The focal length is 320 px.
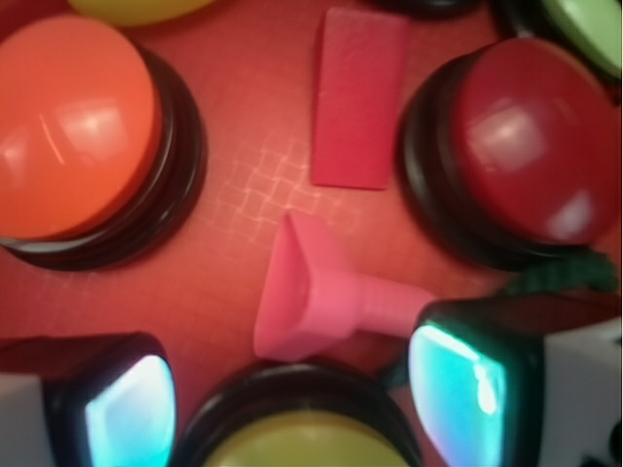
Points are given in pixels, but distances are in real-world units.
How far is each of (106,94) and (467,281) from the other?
136 mm

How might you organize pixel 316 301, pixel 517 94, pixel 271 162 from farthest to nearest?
pixel 271 162, pixel 517 94, pixel 316 301

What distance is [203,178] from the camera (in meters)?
0.12

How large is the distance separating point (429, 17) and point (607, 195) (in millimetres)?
101

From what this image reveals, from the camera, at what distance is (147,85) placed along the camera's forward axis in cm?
8.8

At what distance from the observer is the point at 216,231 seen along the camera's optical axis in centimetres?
11.7

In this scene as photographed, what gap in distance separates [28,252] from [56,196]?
0.097 feet

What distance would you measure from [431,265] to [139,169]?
4.11 inches

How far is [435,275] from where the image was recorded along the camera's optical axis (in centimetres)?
12.0

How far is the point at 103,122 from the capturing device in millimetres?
85

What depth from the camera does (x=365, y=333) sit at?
0.12 meters

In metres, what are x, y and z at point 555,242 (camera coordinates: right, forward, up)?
(0.080, 0.093, -0.001)

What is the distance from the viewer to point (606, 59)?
11.0cm

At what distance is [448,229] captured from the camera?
0.358ft

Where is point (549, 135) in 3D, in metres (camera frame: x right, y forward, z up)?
(0.078, 0.092, 0.031)

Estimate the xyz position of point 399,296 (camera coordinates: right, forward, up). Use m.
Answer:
(0.034, 0.105, -0.019)

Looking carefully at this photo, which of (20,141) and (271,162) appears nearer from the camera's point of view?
(20,141)

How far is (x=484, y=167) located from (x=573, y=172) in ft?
0.10

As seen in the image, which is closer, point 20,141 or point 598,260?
point 20,141

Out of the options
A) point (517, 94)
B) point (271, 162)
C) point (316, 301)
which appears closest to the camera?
point (316, 301)

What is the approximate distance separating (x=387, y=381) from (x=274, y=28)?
0.469 feet

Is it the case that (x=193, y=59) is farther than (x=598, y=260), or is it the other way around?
(x=193, y=59)

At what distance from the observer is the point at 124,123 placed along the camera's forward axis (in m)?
0.09
